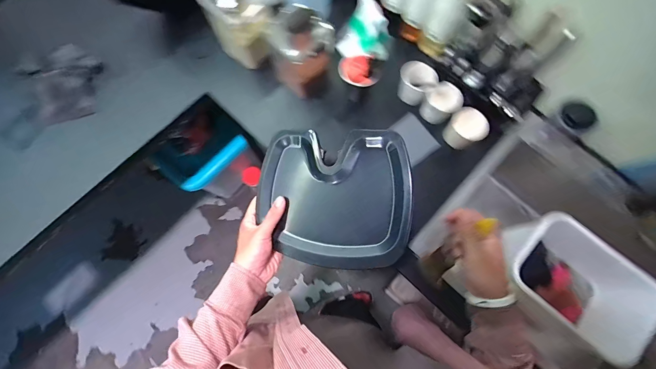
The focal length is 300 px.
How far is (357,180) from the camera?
1.424ft

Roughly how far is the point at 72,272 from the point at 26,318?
274 mm

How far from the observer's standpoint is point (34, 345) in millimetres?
1465

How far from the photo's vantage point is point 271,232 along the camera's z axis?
1.486ft

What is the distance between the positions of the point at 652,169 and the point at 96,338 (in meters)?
2.13

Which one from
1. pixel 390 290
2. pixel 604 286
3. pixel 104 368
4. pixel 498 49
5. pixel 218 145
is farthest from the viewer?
pixel 104 368

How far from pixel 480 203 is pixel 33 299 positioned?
208.8 cm

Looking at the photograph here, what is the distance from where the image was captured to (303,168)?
0.46m

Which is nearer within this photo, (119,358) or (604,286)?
(604,286)

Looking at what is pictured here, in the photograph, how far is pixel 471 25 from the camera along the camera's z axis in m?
0.60

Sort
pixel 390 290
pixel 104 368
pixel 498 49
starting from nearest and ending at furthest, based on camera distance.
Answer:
pixel 498 49
pixel 390 290
pixel 104 368

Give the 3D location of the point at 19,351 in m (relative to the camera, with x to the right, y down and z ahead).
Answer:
(-1.500, 0.814, 1.442)

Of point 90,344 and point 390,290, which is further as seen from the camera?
point 90,344

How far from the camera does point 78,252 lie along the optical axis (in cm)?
153.8

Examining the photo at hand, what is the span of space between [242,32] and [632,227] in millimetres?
979

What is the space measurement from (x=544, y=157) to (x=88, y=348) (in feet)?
6.62

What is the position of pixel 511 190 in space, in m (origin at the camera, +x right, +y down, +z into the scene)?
(0.532, 0.018, 0.858)

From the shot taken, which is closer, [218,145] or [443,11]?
[443,11]

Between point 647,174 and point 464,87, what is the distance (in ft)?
1.35

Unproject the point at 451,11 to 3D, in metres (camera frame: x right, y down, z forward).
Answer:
(0.250, -0.353, 0.603)

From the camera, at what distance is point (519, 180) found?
0.81 meters

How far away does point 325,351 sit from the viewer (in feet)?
0.87

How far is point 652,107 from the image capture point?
1.769 feet
